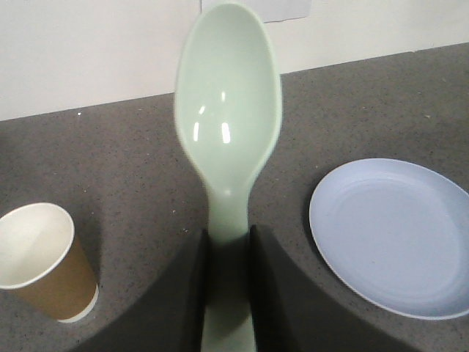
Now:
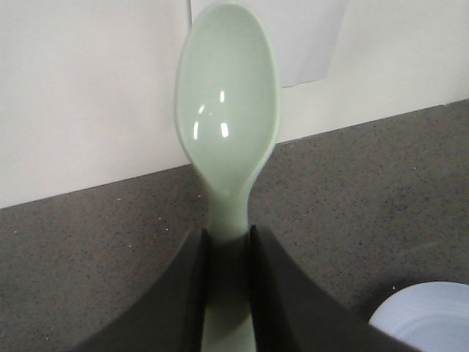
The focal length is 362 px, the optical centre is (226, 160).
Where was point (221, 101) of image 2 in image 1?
moved
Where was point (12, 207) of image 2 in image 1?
[55, 110]
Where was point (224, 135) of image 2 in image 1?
moved
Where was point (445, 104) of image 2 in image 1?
[413, 51]
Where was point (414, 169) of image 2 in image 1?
[379, 95]
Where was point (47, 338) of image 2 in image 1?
[82, 190]
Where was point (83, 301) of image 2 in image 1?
[110, 169]
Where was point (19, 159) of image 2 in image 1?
[64, 67]
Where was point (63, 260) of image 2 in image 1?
[94, 145]
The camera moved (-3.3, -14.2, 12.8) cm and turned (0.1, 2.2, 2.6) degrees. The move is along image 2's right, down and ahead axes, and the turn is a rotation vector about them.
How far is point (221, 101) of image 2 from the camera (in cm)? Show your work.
Same point in image 1: it moved, so can't triangulate
Estimated depth ≈ 13.1 cm
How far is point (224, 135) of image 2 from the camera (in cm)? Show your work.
Same point in image 1: it moved, so can't triangulate
Estimated depth ≈ 12.9 cm
